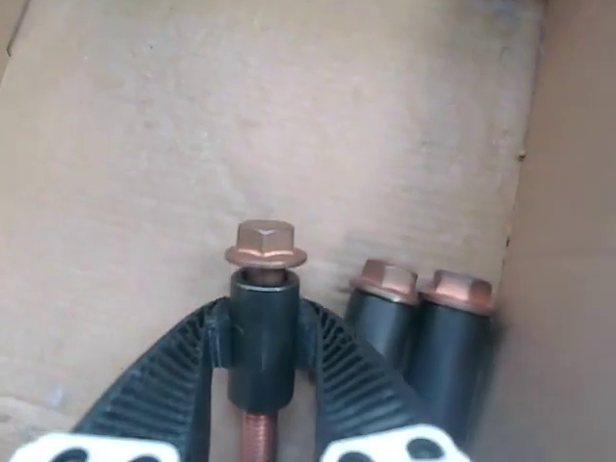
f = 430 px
Of the pair the copper bolt near column 267, row 244 and the box floor near column 289, row 115, the one farther out is the box floor.
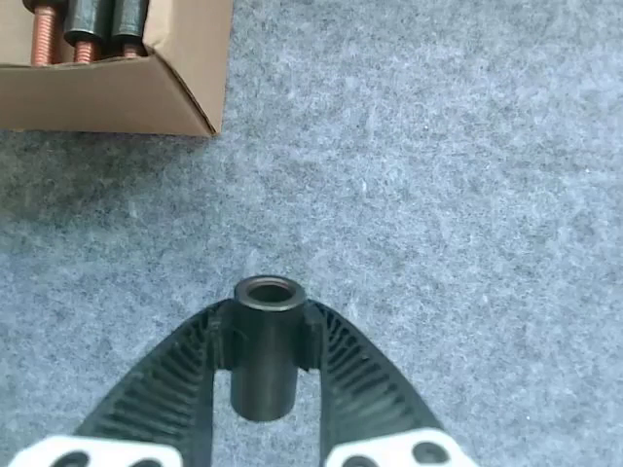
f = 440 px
Of the pair point column 222, row 246 and the black sleeve near column 265, row 351, the one farther out is point column 222, row 246.
